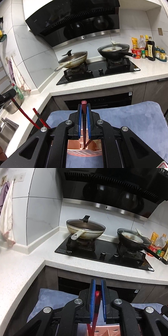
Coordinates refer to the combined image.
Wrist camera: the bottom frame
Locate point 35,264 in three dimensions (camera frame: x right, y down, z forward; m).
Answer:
(-0.280, 0.068, 0.528)

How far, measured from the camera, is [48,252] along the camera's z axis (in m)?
0.668

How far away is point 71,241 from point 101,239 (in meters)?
0.385

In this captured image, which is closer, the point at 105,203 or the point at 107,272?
the point at 107,272

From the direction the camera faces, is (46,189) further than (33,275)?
Yes

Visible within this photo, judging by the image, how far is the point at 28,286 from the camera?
0.414 m

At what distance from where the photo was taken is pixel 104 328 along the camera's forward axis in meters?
0.213

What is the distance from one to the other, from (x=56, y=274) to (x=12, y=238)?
39.3 cm

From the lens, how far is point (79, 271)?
0.589 m

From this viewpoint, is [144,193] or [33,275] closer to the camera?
[33,275]

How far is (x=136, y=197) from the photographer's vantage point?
70.9cm

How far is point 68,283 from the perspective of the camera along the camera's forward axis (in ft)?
2.178

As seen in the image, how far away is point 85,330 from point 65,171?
3.129ft

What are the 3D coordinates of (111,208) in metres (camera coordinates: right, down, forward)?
(0.255, -0.421, 0.889)

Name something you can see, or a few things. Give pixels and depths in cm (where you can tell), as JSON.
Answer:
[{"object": "two-burner gas hob", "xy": [106, 253]}, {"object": "lidded wok", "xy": [85, 229], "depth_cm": 68.3}, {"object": "frying pan", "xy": [133, 240]}, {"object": "black range hood", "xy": [114, 184], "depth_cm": 66.6}]

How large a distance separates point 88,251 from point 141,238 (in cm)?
50.1

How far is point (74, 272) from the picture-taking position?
2.012ft

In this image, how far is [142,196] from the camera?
2.218 ft
